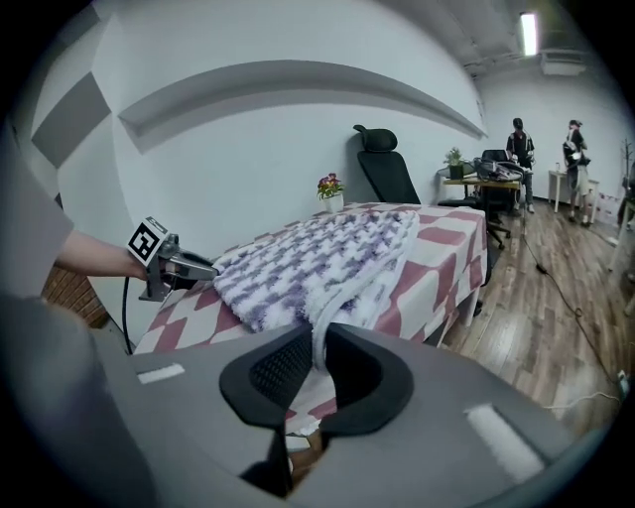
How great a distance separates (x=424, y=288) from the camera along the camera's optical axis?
0.151 meters

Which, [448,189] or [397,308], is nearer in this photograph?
[397,308]

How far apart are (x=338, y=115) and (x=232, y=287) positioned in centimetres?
97.0

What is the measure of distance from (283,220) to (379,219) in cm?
52.5

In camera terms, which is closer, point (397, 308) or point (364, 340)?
point (364, 340)

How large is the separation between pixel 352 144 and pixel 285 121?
39.8cm

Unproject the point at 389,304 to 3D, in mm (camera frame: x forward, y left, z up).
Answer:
(139, -70, -54)

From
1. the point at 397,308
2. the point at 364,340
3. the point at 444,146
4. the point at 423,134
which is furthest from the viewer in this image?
the point at 444,146

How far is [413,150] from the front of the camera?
98.0 centimetres

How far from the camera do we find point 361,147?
78.4cm

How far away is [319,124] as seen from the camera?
2.130ft

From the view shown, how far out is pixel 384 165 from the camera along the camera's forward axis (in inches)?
28.72

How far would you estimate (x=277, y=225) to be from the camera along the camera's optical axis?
0.701 metres

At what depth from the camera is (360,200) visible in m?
0.873

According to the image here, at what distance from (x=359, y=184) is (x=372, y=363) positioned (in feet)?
3.044

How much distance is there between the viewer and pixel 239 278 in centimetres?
22.8

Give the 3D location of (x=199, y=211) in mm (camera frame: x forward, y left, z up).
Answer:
(535, 521, 167)
